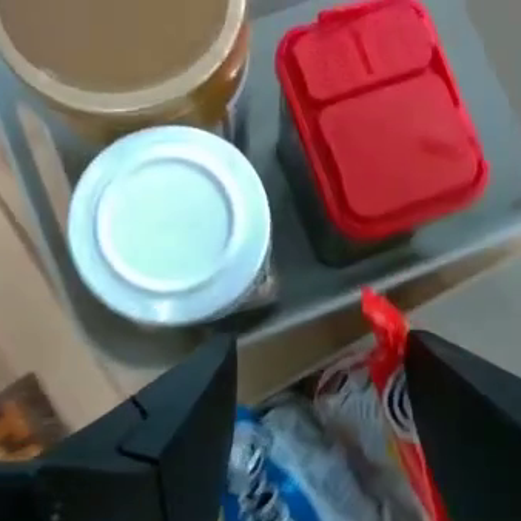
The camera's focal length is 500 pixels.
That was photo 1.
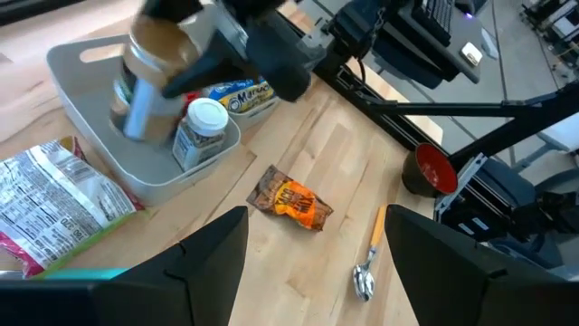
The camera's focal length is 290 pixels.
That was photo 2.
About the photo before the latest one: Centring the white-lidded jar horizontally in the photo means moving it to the right.
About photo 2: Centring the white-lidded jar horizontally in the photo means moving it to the right.
